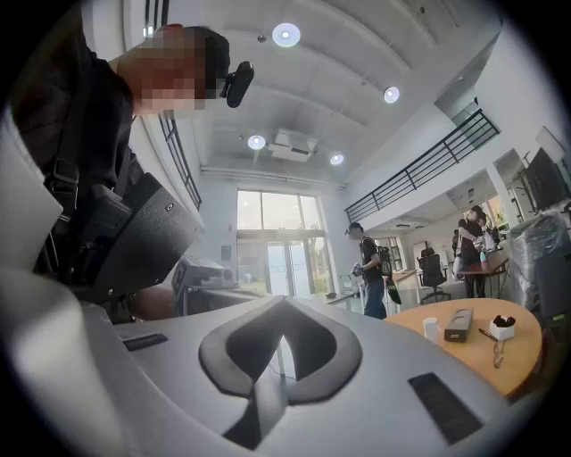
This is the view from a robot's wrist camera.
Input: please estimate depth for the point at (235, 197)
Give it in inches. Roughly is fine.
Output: 234
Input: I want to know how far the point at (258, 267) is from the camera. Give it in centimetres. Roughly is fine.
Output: 562
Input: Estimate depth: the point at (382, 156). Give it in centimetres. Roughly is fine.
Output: 520
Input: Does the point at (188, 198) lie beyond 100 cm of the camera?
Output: Yes
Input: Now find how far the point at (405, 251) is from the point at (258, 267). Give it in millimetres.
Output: 9979
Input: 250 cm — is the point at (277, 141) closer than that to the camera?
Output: No
